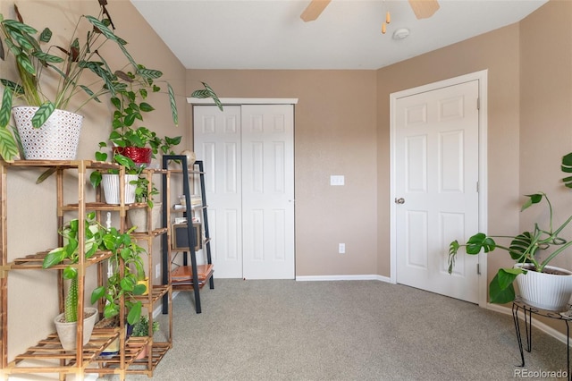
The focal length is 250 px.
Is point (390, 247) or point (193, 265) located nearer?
point (193, 265)

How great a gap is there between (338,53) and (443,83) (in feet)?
3.43

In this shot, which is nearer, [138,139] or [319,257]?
[138,139]

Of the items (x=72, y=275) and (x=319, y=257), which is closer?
(x=72, y=275)

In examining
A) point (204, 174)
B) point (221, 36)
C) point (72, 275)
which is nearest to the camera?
point (72, 275)

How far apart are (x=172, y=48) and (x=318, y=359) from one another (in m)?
2.84

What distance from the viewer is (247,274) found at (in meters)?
2.84

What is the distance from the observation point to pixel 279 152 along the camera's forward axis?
9.32 ft

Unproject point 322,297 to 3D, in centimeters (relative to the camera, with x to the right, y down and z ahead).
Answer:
(35, 102, 239)

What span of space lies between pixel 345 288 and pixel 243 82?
2488 mm

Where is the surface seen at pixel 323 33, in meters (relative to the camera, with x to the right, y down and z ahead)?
(0.32, -1.35, 2.15)

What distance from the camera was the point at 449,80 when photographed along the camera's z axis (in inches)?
92.0

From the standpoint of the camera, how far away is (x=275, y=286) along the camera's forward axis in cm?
264

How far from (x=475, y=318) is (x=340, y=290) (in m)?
1.10

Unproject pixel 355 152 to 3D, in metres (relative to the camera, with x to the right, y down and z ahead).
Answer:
(0.79, -0.43, 2.85)

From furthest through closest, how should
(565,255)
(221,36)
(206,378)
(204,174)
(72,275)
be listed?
(204,174) → (221,36) → (565,255) → (206,378) → (72,275)

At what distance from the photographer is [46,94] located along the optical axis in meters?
1.14

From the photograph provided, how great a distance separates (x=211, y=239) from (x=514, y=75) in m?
3.18

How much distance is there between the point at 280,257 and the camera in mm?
2854

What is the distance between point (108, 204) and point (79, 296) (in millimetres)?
495

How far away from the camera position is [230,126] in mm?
2824

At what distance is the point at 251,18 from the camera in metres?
1.94

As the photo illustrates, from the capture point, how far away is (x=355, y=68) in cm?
279
